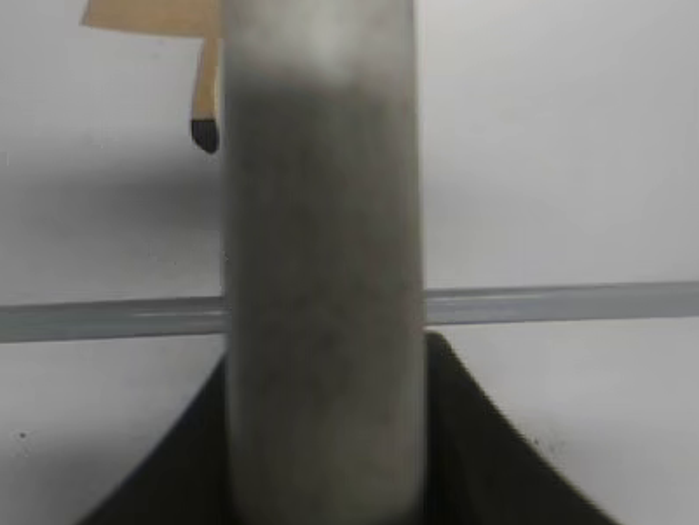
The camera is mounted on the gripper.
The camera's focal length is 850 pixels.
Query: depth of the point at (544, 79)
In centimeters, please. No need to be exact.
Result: The camera is 18 centimeters from the point at (544, 79).
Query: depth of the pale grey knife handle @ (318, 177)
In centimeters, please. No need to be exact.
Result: The camera is 8 centimeters from the pale grey knife handle @ (318, 177).
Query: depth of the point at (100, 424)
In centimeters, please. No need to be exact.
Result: The camera is 20 centimeters from the point at (100, 424).
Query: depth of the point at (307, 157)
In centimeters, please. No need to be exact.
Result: The camera is 8 centimeters from the point at (307, 157).
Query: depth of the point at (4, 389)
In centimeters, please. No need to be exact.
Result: The camera is 20 centimeters from the point at (4, 389).
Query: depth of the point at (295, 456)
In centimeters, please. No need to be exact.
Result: The camera is 8 centimeters from the point at (295, 456).
